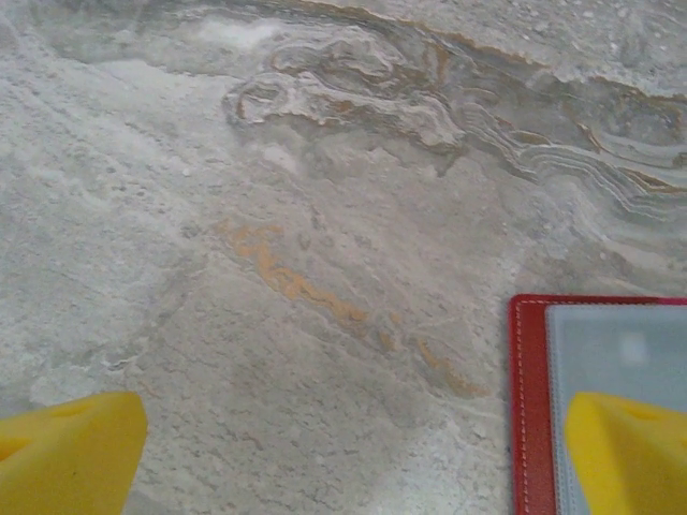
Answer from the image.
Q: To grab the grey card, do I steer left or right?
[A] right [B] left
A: [A] right
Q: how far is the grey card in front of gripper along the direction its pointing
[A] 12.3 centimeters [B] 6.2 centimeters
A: [B] 6.2 centimeters
